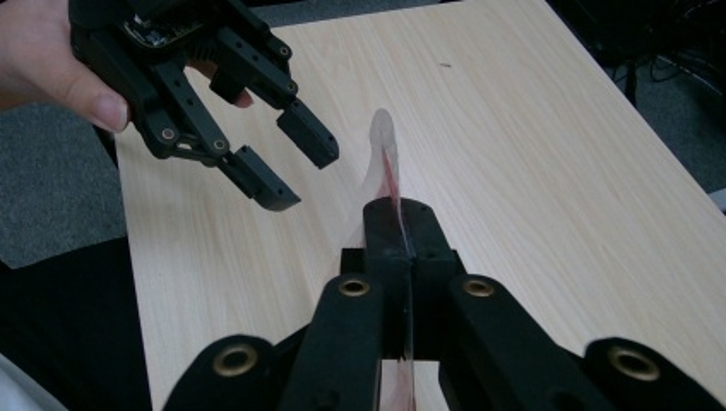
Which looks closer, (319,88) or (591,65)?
(319,88)

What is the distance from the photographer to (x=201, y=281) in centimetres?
31.3

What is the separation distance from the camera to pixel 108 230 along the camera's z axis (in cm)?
93.9

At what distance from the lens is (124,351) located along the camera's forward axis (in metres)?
0.351

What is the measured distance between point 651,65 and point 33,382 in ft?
6.411

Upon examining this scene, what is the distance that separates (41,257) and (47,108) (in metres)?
0.443

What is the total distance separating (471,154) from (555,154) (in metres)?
0.102

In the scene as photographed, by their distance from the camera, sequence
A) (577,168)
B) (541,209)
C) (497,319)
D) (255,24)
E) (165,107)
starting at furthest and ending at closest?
(577,168) → (541,209) → (255,24) → (165,107) → (497,319)

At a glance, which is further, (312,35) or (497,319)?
(312,35)

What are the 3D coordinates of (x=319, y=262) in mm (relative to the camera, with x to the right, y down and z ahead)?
(-39, 52, 333)

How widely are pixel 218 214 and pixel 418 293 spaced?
0.984ft

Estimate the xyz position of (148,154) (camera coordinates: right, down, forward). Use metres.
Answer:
(-0.208, -0.049, 0.358)

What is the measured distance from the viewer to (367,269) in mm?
80

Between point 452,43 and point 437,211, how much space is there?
0.810 feet

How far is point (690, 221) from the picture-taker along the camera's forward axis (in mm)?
408

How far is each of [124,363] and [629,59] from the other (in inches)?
68.37

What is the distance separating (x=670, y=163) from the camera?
0.442 m

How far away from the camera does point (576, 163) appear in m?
0.422

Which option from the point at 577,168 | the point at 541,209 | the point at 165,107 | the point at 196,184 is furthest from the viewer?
the point at 577,168

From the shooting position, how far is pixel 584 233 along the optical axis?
38.2 centimetres

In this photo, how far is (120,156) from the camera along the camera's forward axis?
35.4cm

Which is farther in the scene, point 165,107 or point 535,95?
point 535,95

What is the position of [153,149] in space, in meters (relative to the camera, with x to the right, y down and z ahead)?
(-0.097, -0.026, 0.171)
